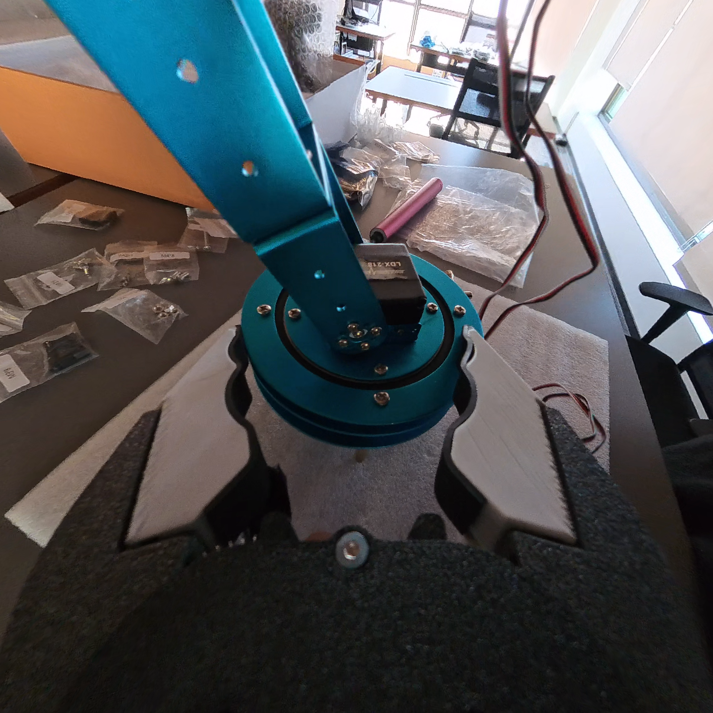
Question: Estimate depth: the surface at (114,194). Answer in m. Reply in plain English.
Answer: The distance from the camera to the surface at (114,194) is 0.312 m.

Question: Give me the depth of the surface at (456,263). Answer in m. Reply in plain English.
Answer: The surface at (456,263) appears at a camera distance of 0.316 m.

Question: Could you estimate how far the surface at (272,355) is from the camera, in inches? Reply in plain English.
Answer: The distance between the lens and the surface at (272,355) is 5.1 in.

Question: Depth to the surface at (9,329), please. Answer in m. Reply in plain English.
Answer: Looking through the camera, the surface at (9,329) is about 0.204 m away.

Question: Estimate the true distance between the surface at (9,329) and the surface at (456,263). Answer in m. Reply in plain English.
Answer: The distance separating the surface at (9,329) and the surface at (456,263) is roughly 0.369 m.

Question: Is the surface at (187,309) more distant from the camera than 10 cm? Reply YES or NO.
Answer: YES

